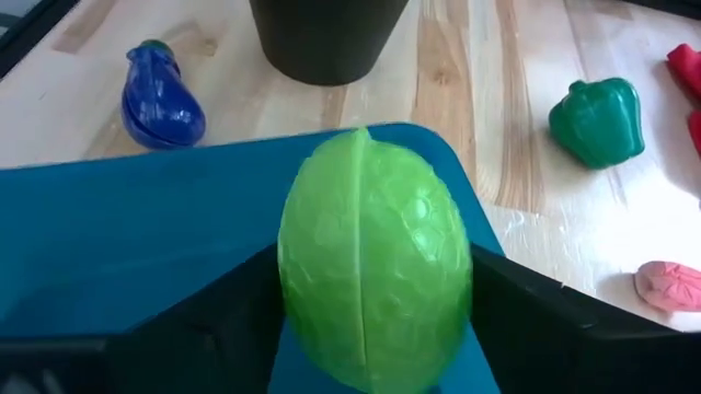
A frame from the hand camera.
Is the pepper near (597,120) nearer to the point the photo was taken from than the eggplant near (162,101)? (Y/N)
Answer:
N
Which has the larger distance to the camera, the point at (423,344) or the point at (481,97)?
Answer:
the point at (481,97)
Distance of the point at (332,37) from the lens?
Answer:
about 19.3 cm
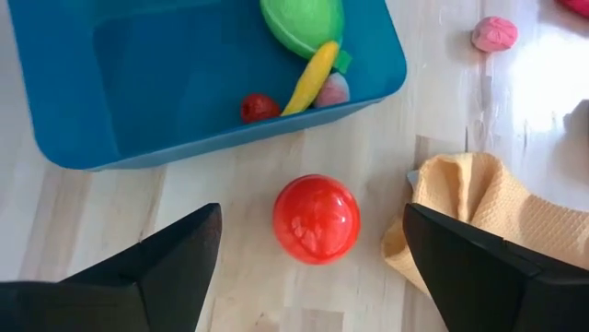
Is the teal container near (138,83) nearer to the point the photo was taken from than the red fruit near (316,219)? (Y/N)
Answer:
N
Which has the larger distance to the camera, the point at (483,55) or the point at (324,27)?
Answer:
the point at (483,55)
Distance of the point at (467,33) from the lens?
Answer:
about 25.5 cm
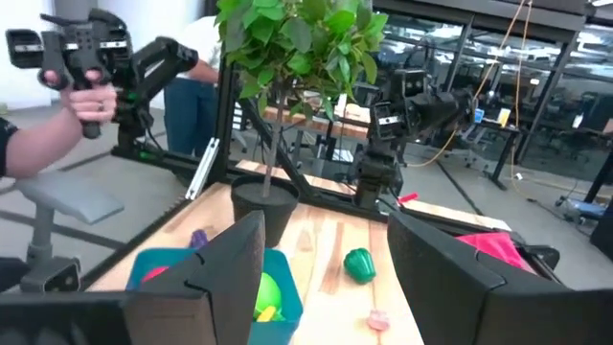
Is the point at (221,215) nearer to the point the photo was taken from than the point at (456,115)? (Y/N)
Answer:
N
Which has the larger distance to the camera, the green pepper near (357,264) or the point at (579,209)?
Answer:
the point at (579,209)
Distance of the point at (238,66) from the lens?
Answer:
about 64.2 cm
